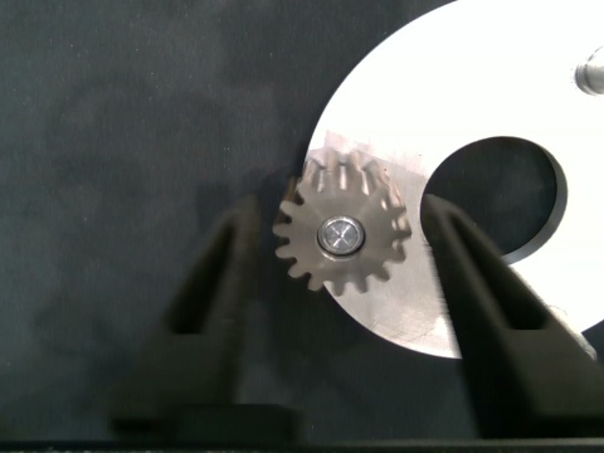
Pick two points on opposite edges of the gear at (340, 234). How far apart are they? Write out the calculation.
Actual size ≈ 4.1 cm
Endpoints: (309, 287), (379, 170)
Size in pixels = sqrt((379 - 309)^2 + (287 - 170)^2) = 136 px
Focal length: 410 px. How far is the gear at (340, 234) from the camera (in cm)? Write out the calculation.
Distance from the camera = focal length * actual size / size in pixels = 410 * 4.1 / 136 = 12.4 cm
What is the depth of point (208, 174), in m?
0.160
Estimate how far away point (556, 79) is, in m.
0.130
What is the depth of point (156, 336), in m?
0.076
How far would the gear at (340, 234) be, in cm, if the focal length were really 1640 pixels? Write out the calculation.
Distance from the camera = focal length * actual size / size in pixels = 1640 * 4.1 / 136 = 49.4 cm
